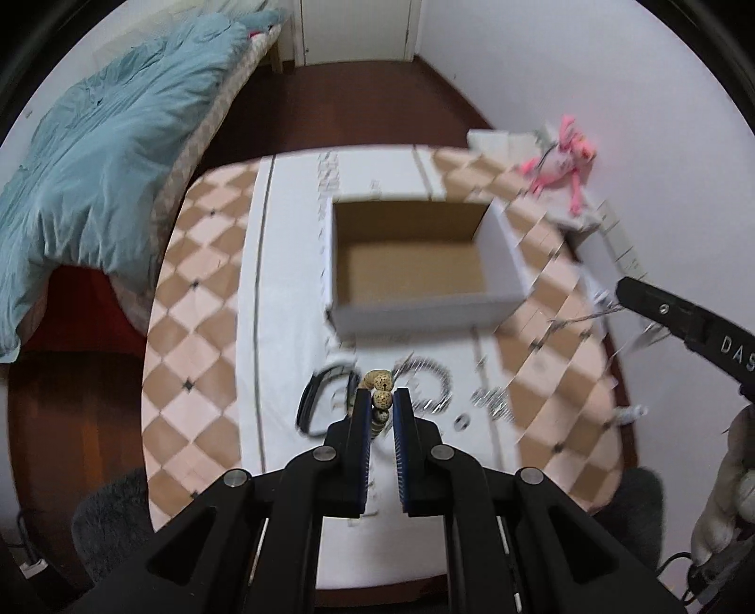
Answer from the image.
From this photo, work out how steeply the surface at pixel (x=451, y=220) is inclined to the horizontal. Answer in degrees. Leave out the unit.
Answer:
88
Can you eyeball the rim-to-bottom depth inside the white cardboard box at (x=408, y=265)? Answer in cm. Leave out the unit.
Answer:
7
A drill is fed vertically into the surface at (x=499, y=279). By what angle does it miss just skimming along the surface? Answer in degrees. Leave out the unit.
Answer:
1
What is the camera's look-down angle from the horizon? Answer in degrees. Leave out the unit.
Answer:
65
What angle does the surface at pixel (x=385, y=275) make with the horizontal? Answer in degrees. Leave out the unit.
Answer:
0
